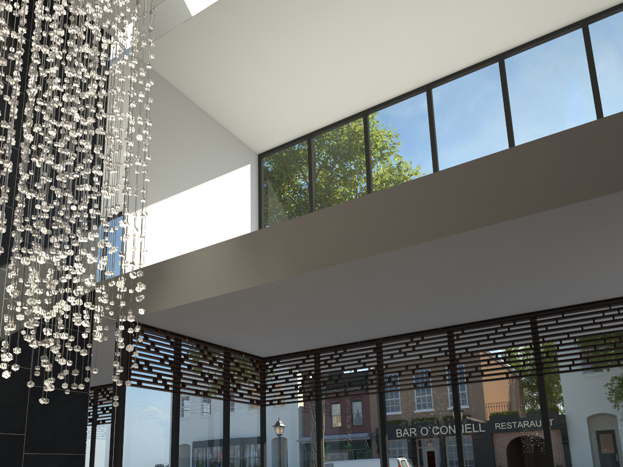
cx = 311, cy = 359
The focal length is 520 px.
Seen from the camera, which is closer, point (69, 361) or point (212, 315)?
point (69, 361)

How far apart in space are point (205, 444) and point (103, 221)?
10.9ft

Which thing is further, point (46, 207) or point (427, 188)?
point (427, 188)

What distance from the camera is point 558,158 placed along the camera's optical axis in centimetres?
326

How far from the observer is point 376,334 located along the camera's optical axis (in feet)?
19.8

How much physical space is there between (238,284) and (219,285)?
0.21m

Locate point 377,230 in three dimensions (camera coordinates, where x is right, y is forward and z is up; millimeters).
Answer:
(486, 3860, 947)

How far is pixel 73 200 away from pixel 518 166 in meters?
3.12

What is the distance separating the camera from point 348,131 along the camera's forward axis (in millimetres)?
7062

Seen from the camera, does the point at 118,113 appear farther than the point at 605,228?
Yes

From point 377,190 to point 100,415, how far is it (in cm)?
426

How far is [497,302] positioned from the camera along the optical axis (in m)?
5.01

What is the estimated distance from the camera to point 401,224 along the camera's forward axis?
12.3 ft

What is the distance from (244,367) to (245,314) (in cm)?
182

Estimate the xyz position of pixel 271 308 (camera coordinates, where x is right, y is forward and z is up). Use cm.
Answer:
(-38, 500, 49)

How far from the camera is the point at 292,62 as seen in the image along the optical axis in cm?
611

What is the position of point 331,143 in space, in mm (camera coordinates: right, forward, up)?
(279, 7175, 2959)

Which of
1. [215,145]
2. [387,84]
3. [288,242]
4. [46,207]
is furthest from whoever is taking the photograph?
[215,145]

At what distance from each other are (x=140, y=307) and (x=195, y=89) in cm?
315

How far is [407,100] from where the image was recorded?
6.65 m

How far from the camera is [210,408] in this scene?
20.3ft

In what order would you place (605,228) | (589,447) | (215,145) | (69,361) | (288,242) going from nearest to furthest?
(605,228) < (69,361) < (288,242) < (589,447) < (215,145)

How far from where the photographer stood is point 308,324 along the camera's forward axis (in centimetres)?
557
